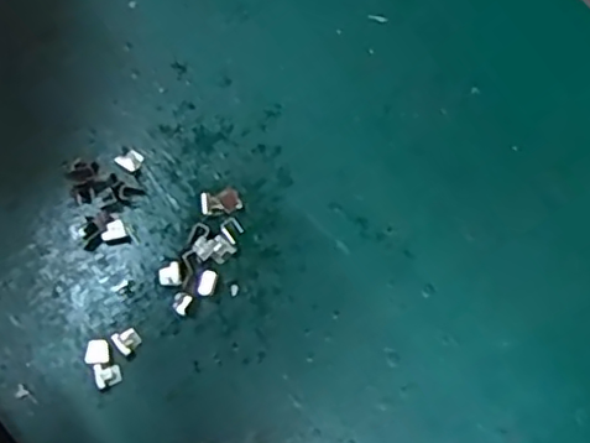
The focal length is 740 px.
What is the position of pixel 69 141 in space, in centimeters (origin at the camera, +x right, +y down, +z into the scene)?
(-5.5, -1.9, 17.8)

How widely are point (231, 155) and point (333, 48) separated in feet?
0.12

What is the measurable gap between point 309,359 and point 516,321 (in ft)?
0.16

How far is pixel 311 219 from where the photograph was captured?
17.6 cm

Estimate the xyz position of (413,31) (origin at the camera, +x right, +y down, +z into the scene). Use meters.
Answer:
(0.030, -0.049, 0.189)

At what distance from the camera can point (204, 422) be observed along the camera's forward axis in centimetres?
16.5

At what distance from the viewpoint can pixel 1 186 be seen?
0.17 m

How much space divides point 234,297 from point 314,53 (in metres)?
0.07

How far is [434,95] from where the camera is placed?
7.28 inches

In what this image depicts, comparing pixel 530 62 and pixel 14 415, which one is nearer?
pixel 14 415

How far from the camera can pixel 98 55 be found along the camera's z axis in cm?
18.4

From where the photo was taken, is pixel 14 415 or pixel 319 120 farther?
pixel 319 120

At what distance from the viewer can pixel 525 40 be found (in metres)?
0.19

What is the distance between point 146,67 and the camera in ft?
0.60

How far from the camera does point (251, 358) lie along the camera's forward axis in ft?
0.55

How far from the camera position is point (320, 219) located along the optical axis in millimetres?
177

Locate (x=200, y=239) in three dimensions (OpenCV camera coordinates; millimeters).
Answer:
(-22, 4, 170)

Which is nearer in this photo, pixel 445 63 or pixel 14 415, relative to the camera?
pixel 14 415

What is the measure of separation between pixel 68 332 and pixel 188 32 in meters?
0.08

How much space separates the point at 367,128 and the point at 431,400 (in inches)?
2.59

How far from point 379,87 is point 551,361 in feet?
0.25
